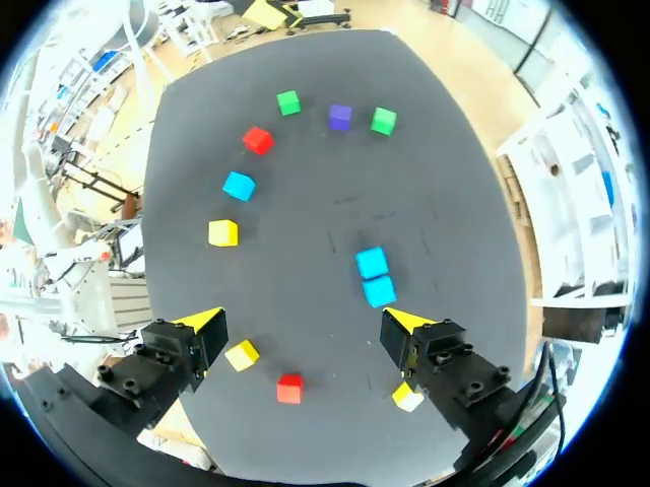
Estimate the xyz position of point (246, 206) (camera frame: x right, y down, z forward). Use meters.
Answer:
(-0.095, -0.044, 0.306)

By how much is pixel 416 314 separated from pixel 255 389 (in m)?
0.264

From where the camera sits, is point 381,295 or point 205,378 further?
point 205,378

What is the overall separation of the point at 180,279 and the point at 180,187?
0.161 metres

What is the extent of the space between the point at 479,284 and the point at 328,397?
0.957ft

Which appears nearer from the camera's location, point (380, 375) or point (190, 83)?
point (380, 375)

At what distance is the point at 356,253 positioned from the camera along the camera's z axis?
283mm

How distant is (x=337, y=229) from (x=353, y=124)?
183 mm

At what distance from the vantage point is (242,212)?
305 millimetres

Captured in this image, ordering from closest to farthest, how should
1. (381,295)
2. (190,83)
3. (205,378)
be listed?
(381,295)
(205,378)
(190,83)

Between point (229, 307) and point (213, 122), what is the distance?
1.109 feet

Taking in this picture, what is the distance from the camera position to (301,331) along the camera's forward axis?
27.0 centimetres

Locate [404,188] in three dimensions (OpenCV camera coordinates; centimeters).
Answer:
(14.1, -7.1, 29.3)

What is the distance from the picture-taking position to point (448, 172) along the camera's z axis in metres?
0.292

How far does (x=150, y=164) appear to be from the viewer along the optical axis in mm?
344

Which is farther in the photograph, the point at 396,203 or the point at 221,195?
the point at 221,195

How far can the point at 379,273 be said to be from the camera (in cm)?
24.9

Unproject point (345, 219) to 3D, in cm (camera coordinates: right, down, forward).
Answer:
(4.8, -2.2, 29.2)

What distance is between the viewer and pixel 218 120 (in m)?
0.343

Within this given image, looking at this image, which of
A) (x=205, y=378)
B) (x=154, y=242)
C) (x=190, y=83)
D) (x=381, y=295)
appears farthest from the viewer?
(x=190, y=83)

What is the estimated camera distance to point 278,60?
1.195 ft

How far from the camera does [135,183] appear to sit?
43.55 inches

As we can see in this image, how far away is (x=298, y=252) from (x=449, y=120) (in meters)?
0.380
